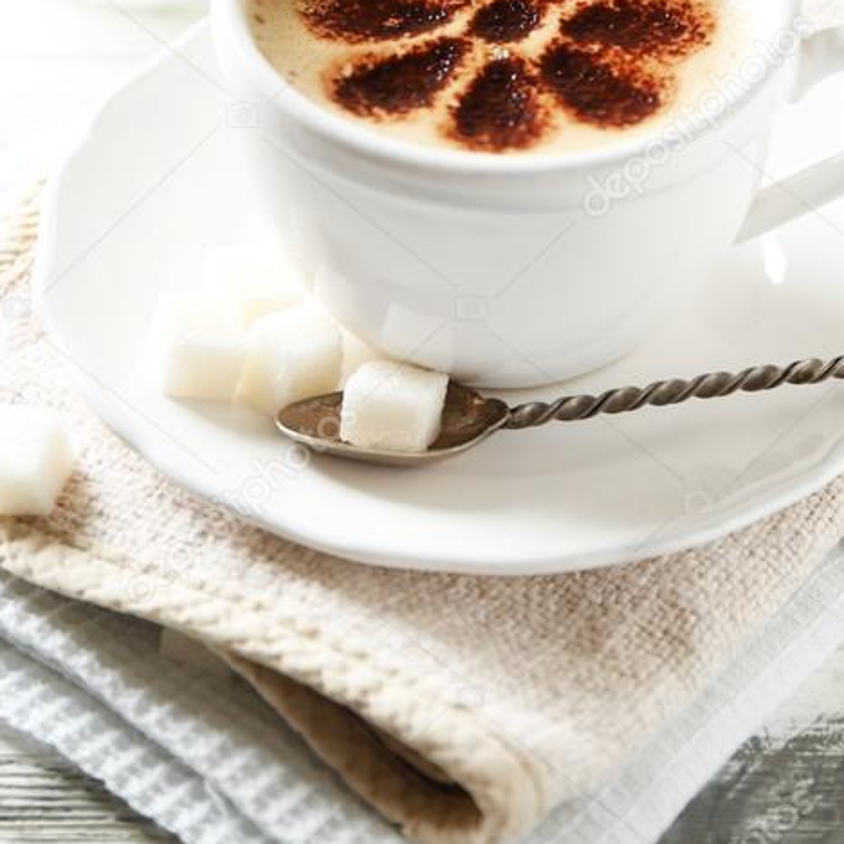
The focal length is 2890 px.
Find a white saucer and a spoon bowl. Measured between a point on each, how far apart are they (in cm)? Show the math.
White saucer: at (509, 478), depth: about 44.5 cm
Spoon bowl: at (448, 442), depth: about 44.6 cm
Offset across the image: about 1.1 cm
Depth offset = 44.6 - 44.5 = 0.1 cm
Straight-line distance = sqrt(offset across the image^2 + depth offset^2) = sqrt(1.1^2 + 0.1^2) = 1.1 cm
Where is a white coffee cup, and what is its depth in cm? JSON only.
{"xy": [540, 210], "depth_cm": 43.1}
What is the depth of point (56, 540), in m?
0.443
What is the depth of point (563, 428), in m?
0.456
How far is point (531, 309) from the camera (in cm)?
44.9
